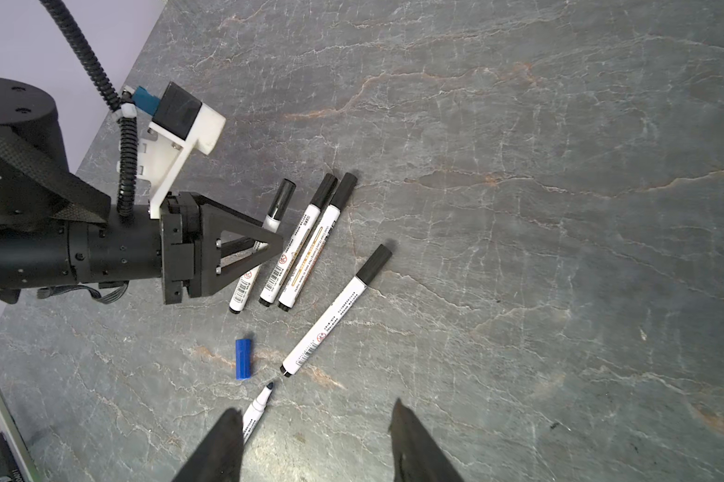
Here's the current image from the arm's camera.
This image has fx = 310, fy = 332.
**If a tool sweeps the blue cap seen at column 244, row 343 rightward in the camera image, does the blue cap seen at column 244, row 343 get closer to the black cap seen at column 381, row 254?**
yes

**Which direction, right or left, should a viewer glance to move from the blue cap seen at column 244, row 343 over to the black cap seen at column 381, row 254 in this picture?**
right

